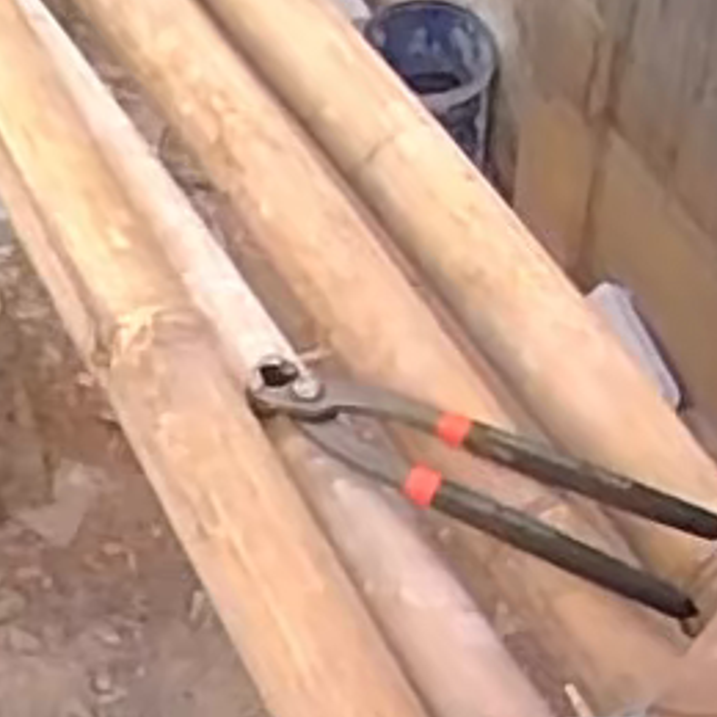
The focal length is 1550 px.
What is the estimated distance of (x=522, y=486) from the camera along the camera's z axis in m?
0.689

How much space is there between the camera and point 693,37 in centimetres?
260.7

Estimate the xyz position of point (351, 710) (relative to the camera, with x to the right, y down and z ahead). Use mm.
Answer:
(-3, 143, 624)

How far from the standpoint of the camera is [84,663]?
2829 mm

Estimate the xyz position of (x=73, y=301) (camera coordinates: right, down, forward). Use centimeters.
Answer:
(-13.0, -2.5, 73.2)

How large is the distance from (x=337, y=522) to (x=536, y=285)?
0.159 meters

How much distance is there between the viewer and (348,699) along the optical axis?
0.626m

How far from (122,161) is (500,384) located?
219 millimetres

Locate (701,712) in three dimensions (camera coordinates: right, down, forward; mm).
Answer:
(99, 103, 438)

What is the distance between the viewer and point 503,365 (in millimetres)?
748

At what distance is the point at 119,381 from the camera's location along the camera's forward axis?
0.704 meters

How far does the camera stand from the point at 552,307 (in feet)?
2.464

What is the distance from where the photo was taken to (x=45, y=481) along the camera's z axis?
2931mm

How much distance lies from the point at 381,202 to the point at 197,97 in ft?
0.351

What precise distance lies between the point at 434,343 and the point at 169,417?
0.130 metres

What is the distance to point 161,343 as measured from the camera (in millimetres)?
703
